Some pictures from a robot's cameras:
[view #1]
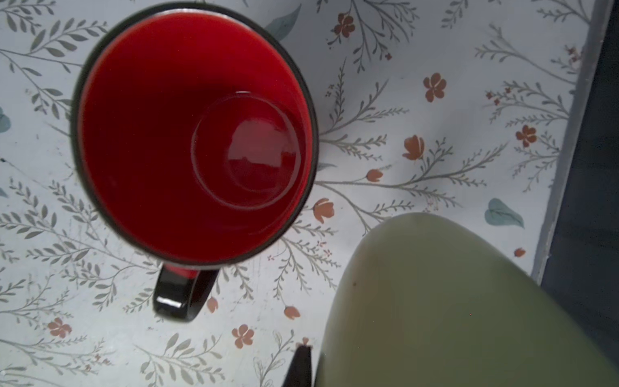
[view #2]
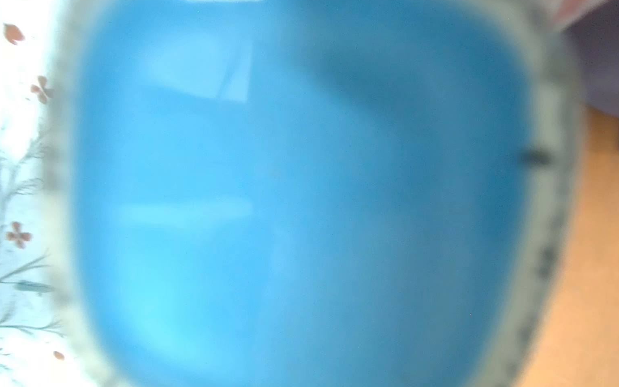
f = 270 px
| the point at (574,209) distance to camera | 11.4 cm |
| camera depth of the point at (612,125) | 10.9 cm |
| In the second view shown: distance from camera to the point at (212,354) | 7.9 cm |
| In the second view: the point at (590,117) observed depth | 11.0 cm |
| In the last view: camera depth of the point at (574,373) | 12.1 cm |
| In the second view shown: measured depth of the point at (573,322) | 11.9 cm |
